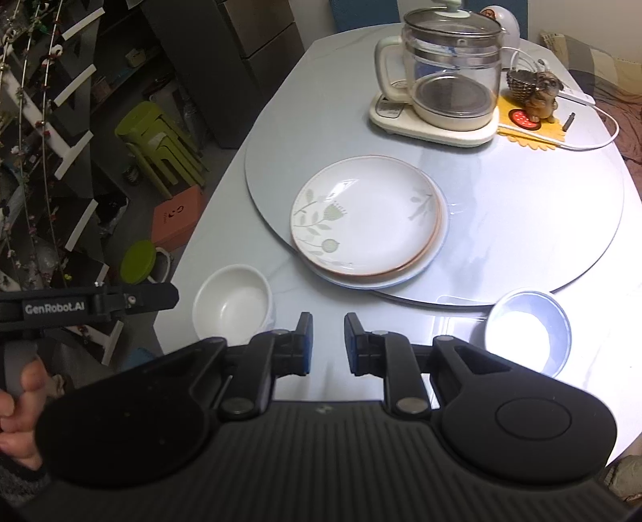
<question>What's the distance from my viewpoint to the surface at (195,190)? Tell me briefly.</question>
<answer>Depth: 158.6 cm.</answer>
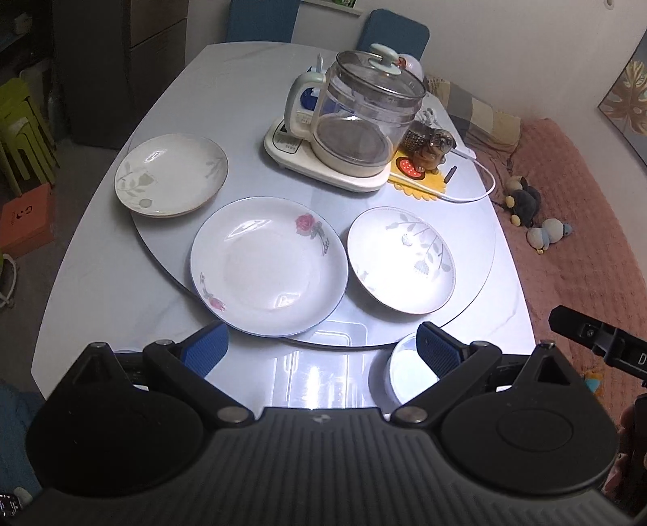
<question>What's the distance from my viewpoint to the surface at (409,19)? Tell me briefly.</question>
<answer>Depth: 121.5 cm.</answer>
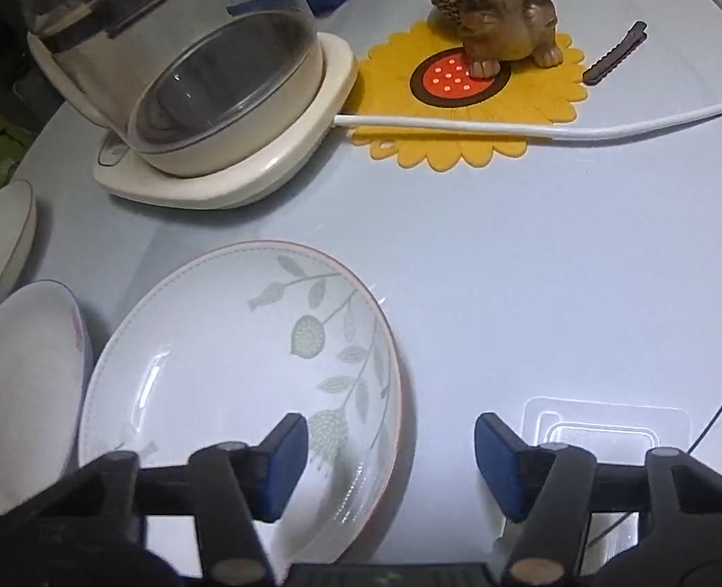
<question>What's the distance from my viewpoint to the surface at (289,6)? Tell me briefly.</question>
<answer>Depth: 26.2 cm.</answer>
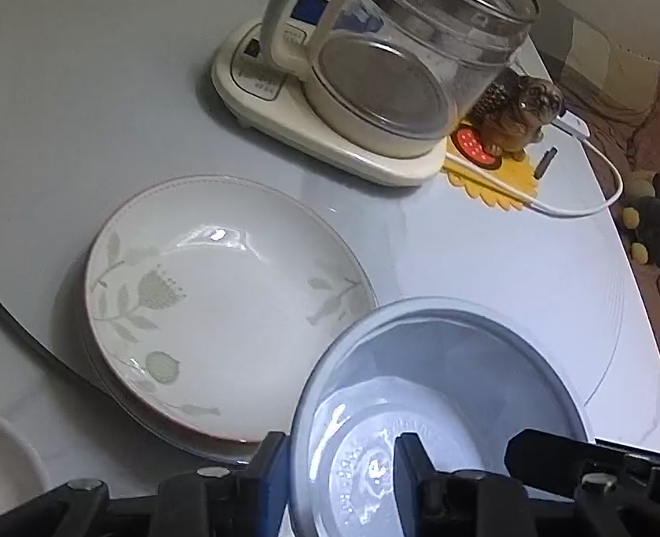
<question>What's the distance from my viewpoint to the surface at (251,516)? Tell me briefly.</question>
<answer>Depth: 10.6 cm.</answer>
